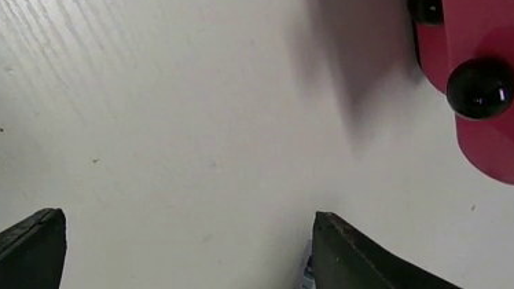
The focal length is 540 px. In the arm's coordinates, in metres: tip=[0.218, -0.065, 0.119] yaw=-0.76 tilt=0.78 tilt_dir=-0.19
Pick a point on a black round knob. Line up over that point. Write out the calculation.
Black round knob: at (480, 91)
Spot straight below the gripper: (25, 105)
Error right in the picture ~ 0.175 m
Error up in the picture ~ -0.004 m
Picture right, in the arm's axes = (cos(yaw), sin(yaw)) = (cos(-0.76), sin(-0.76)) = (0.725, -0.689)
Picture up, in the arm's axes = (-sin(yaw), cos(yaw)) = (0.689, 0.725)
Move = error right * picture right + error up * picture up = 0.175 * (0.725, -0.689) + (-0.004) * (0.689, 0.725) = (0.124, -0.123) m
Goal = tip + move = (0.218, -0.065) + (0.124, -0.123) = (0.342, -0.188) m
Length of the move = sqrt(0.124**2 + (-0.123)**2) = 0.175 m
Lined up to begin with (within 0.02 m)? 0.175 >= 0.02, so no
